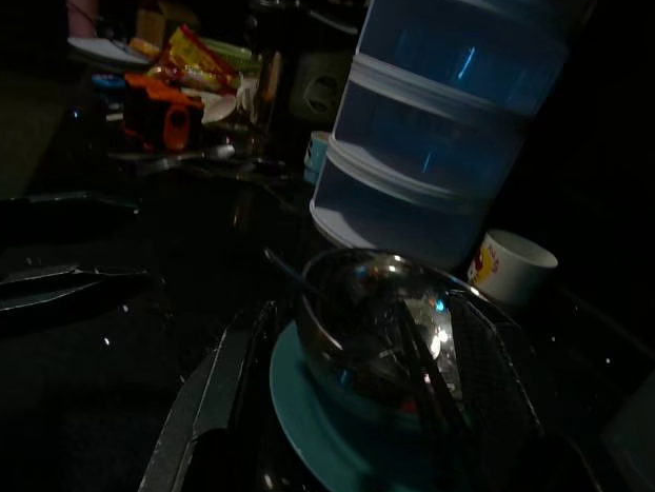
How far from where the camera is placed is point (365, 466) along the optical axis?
0.25m

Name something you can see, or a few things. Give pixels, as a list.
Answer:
- stacked translucent blue container (443,132)

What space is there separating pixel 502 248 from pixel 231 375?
454 millimetres

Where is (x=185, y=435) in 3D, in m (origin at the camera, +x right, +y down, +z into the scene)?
(-0.023, 0.030, 0.068)

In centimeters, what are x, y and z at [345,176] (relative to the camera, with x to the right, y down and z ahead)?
(2.3, -8.6, 52.6)

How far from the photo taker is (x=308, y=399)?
280 millimetres

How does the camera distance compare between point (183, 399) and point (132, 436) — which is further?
point (132, 436)

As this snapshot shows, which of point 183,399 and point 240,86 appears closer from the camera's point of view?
point 183,399

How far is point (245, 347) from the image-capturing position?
0.277 ft

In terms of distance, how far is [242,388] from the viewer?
2.98 inches

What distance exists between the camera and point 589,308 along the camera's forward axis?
49.9 centimetres

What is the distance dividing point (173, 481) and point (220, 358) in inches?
0.95

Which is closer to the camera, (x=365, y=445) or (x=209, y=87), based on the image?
(x=365, y=445)

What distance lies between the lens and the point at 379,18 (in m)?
0.43

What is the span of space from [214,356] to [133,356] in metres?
0.26

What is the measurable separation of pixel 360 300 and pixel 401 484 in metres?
0.12

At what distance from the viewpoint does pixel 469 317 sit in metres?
0.10

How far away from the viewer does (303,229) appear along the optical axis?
57.5cm
